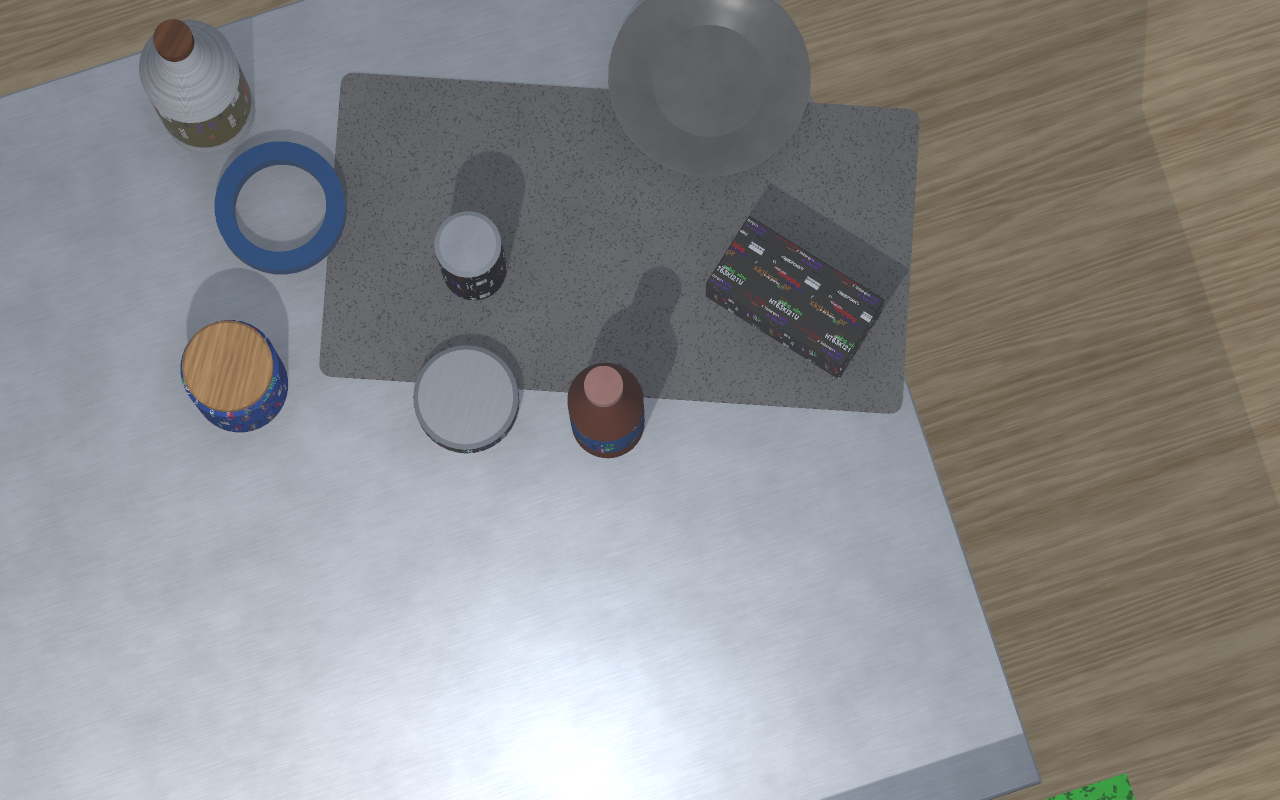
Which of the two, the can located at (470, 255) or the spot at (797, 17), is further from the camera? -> the spot at (797, 17)
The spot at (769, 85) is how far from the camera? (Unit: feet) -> 13.7 ft
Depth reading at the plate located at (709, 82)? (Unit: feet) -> 13.7 ft
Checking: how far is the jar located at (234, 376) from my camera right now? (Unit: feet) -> 13.2 ft
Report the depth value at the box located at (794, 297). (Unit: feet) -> 13.4 ft
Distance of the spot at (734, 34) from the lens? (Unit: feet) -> 13.7 ft
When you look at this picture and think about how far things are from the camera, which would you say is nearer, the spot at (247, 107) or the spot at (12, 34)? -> the spot at (247, 107)
